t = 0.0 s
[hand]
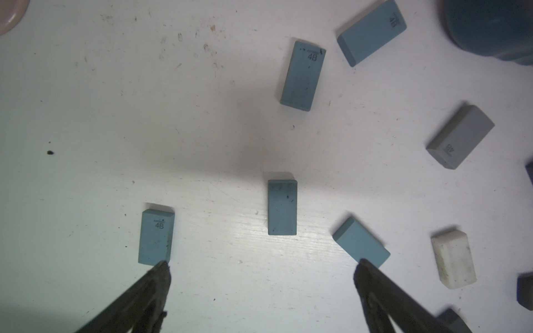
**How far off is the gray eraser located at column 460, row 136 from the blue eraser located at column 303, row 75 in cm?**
13 cm

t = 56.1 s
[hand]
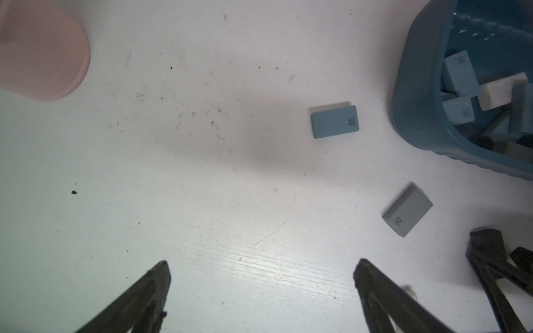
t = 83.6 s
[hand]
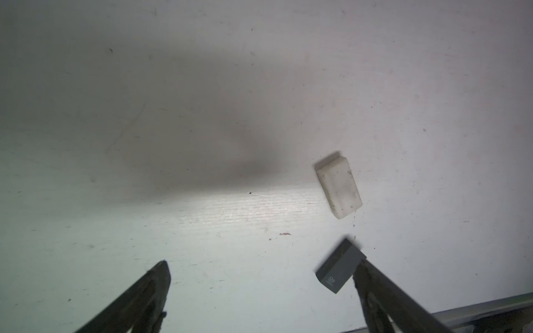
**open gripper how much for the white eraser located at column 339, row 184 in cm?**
3 cm

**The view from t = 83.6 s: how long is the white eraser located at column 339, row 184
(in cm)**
5 cm

